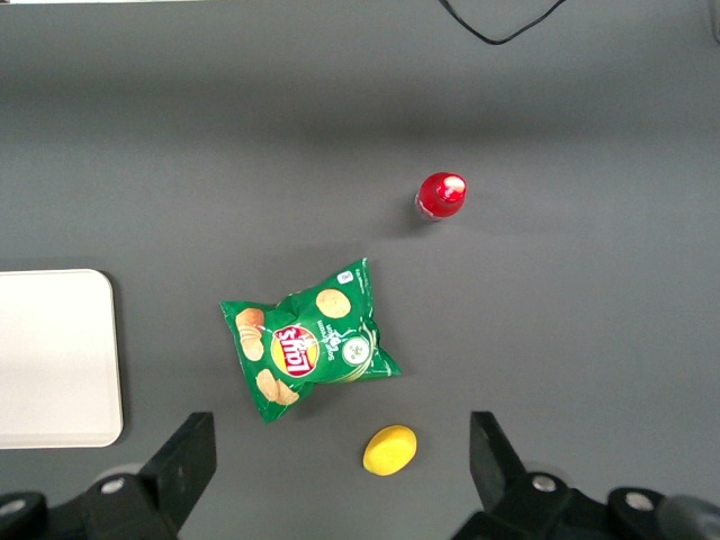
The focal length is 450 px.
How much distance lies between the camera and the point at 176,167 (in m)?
0.594

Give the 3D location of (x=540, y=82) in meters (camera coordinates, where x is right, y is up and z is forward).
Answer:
(0.228, 0.242, 0.590)

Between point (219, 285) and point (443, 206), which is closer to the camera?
point (443, 206)

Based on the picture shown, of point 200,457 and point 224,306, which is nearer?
point 200,457

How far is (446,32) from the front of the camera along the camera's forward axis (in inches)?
22.88

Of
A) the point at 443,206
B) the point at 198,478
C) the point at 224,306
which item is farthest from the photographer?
the point at 224,306

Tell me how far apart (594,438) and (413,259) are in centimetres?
35.9

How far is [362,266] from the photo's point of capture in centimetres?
57.0

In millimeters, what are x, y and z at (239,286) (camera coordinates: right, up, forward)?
(-173, -27, 605)

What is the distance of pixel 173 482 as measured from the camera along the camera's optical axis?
114mm

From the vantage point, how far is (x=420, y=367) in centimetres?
61.5

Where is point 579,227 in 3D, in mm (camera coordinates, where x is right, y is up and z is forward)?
(286, 52, 602)

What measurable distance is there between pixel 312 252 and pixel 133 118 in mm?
292

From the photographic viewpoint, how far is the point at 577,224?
1.973 feet

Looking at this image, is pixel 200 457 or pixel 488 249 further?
pixel 488 249

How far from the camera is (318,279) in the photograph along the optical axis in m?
0.606

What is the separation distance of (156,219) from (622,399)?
0.682m

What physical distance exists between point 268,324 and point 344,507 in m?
0.298

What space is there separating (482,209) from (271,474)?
0.468 meters

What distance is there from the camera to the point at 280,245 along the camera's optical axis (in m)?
0.602

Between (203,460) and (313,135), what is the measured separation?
20.27 inches

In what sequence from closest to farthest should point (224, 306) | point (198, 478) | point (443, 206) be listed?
point (198, 478)
point (443, 206)
point (224, 306)

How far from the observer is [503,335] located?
612mm
